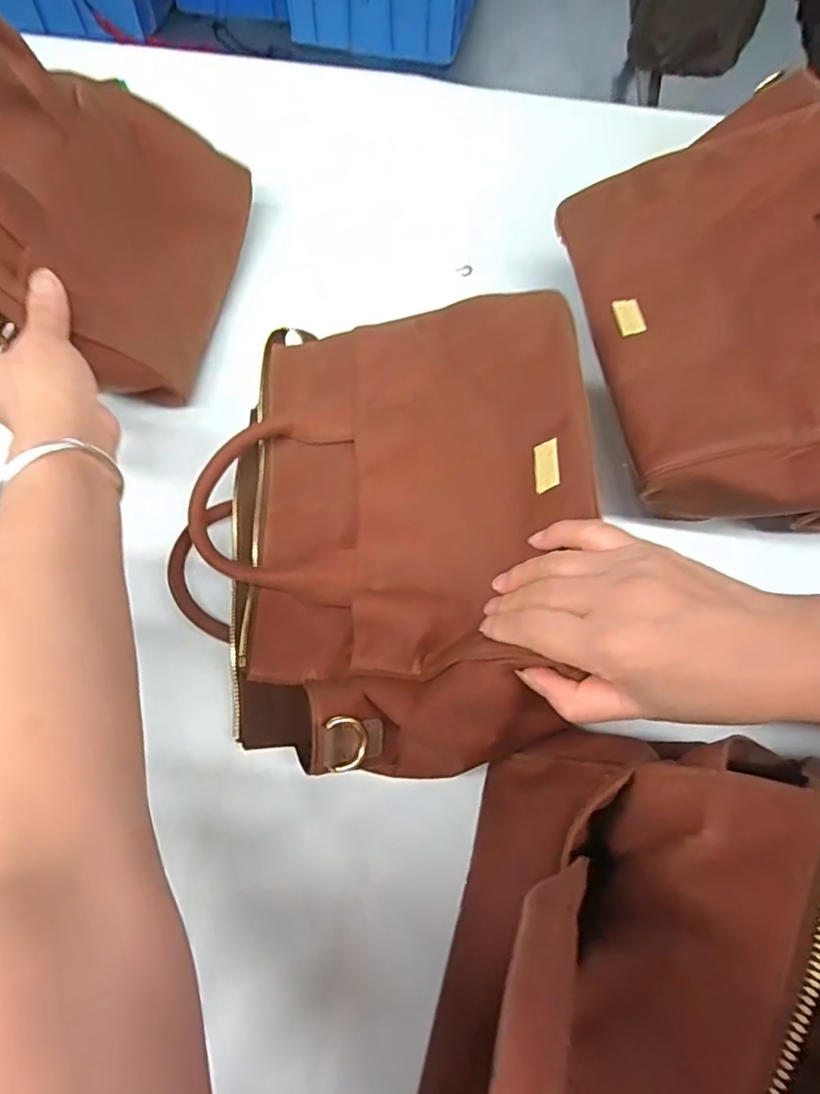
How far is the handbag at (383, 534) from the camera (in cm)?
34.9
